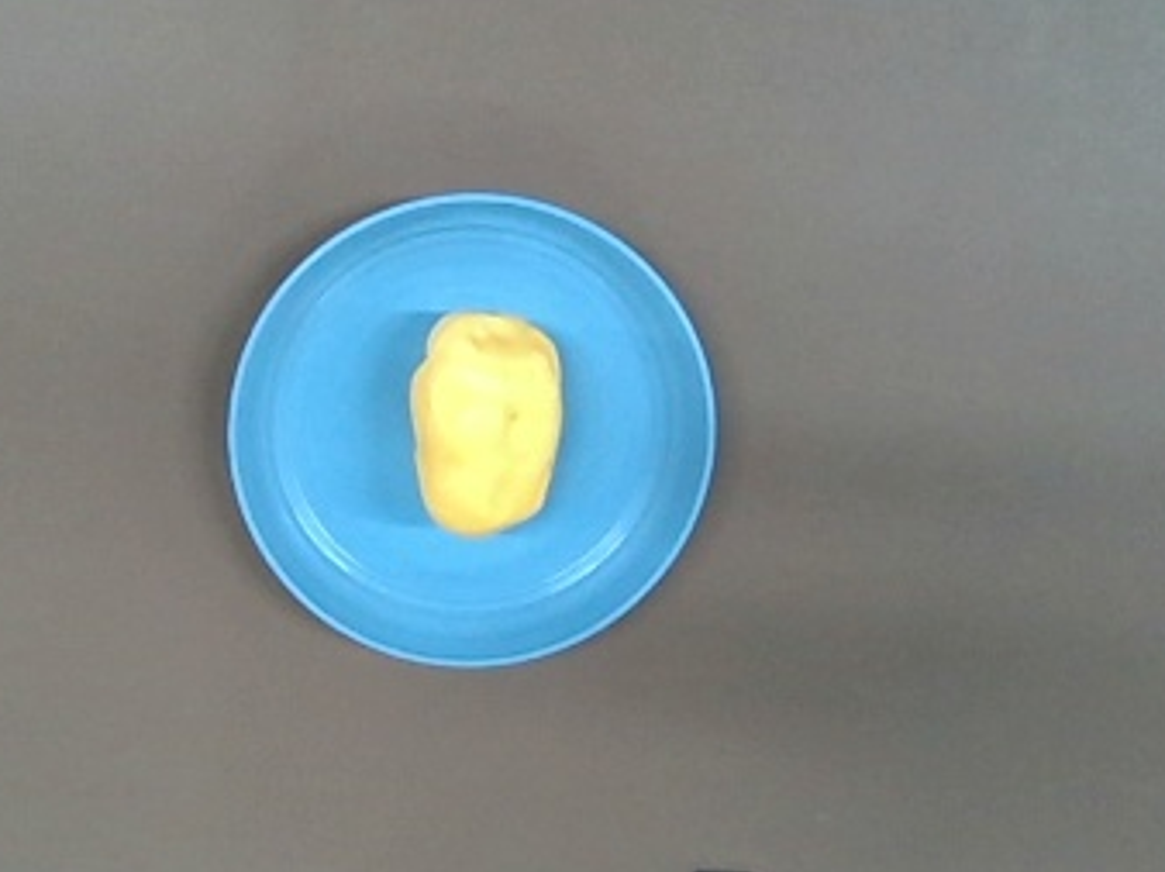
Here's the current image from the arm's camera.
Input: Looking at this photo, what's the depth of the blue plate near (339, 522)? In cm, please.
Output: Roughly 56.4 centimeters.
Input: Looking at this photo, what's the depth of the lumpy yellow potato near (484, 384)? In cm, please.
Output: Roughly 50.6 centimeters.
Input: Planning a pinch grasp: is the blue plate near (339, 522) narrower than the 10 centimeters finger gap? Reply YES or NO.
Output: NO.
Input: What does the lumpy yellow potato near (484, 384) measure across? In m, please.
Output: Roughly 0.056 meters.
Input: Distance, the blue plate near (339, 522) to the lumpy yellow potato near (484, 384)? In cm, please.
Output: Roughly 9.9 centimeters.
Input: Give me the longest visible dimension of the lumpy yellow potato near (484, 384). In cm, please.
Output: Roughly 8.4 centimeters.
